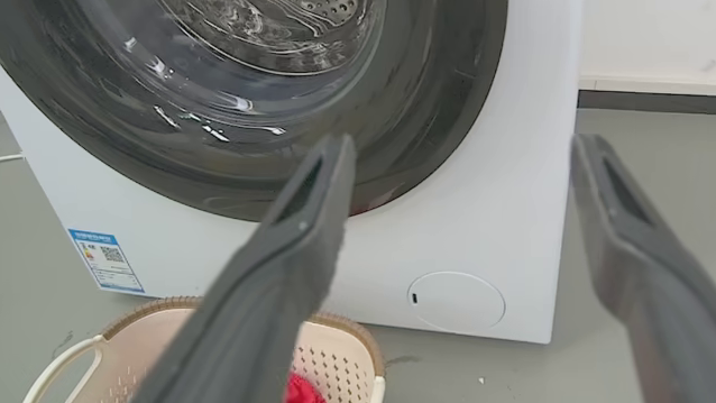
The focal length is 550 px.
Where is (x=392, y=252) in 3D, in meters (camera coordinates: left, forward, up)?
(-0.038, 0.624, -0.053)

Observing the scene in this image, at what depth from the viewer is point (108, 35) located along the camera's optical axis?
0.556m

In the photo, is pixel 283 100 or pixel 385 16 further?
pixel 283 100

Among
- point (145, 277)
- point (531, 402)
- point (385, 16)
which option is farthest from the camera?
point (145, 277)

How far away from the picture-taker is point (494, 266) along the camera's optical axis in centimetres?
59.9

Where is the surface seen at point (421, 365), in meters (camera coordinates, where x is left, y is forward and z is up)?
(-0.078, 0.710, -0.197)

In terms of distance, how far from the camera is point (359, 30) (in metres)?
0.511

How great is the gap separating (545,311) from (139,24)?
527 mm

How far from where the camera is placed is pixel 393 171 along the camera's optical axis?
1.625 feet

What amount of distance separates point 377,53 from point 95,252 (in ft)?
1.667

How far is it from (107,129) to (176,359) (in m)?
0.553

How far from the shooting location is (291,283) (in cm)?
8.8

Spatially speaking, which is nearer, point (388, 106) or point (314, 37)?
point (388, 106)

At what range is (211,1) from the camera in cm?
54.9

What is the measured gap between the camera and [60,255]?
96.6cm

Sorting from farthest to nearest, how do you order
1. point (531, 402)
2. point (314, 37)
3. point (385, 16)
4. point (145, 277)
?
point (145, 277)
point (531, 402)
point (314, 37)
point (385, 16)

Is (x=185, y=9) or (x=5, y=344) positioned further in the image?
(x=5, y=344)

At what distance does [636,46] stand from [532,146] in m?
0.637

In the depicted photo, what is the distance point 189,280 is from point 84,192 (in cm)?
16.2

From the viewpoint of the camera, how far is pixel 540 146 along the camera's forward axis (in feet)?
1.574

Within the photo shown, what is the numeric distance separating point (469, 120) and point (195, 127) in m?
0.280

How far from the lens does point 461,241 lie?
0.586 meters

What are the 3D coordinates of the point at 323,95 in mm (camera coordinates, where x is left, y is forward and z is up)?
(33, 529, 101)
